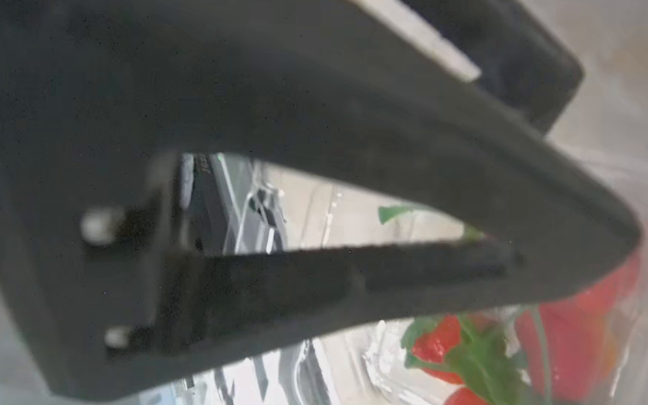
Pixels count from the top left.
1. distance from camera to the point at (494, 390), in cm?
~15.6cm
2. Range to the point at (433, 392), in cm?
~17.5cm
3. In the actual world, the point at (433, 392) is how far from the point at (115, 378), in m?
~0.139m
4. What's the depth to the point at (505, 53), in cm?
~8.3cm
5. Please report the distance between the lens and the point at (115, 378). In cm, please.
~6.0cm
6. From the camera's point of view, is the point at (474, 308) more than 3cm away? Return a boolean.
true
